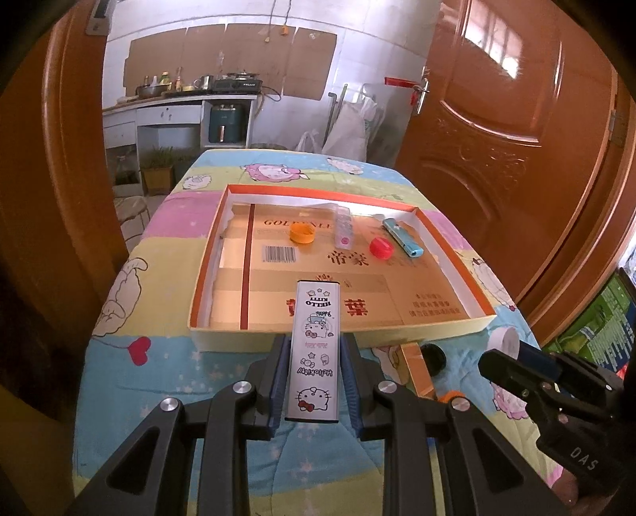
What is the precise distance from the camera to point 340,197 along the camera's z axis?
0.340 m

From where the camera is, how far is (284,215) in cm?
32.1

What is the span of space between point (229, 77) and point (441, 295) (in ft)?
5.559

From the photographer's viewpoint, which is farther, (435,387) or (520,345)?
(435,387)

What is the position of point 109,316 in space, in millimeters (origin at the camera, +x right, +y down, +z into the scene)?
(-183, 34, 156)

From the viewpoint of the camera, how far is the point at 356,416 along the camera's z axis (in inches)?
2.87

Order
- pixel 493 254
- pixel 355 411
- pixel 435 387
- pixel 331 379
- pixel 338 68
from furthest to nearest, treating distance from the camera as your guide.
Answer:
pixel 338 68 > pixel 493 254 > pixel 435 387 > pixel 331 379 > pixel 355 411

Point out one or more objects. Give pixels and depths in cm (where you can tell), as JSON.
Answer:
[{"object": "clear tube", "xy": [343, 230]}, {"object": "shallow orange-rimmed cardboard tray", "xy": [341, 331]}, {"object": "gold box", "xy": [417, 367], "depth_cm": 17.5}, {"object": "black cap", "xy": [434, 355], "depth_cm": 19.3}, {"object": "long silver Hello Kitty case", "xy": [314, 349], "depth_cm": 11.6}, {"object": "red cap", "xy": [381, 247], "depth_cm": 28.6}]

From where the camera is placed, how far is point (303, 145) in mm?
1178

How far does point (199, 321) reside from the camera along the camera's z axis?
0.542 ft

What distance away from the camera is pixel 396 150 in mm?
1387

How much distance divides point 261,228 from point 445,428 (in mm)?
276

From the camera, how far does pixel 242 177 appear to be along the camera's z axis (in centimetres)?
40.1

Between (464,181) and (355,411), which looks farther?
(464,181)

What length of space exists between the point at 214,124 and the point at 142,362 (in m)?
1.698

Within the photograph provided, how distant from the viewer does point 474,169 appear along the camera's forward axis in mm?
599

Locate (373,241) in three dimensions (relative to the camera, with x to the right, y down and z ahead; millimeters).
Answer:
(70, -44, 292)

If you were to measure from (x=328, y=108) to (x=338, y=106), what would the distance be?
0.268 feet
